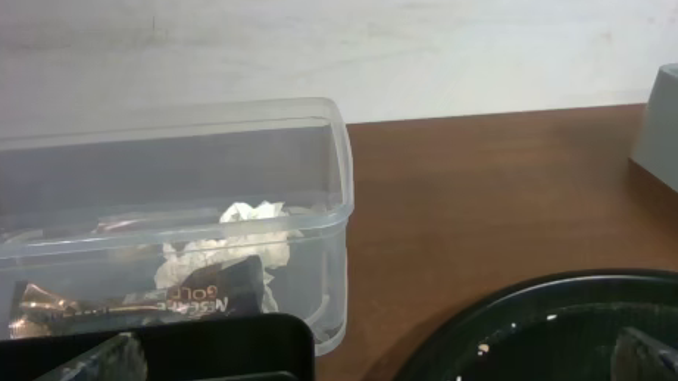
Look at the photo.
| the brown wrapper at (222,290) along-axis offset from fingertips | 0.156m. |
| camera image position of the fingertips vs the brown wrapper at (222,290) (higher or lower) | Lower. |
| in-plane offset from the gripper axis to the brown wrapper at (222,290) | Left 0.094m / down 0.107m. |
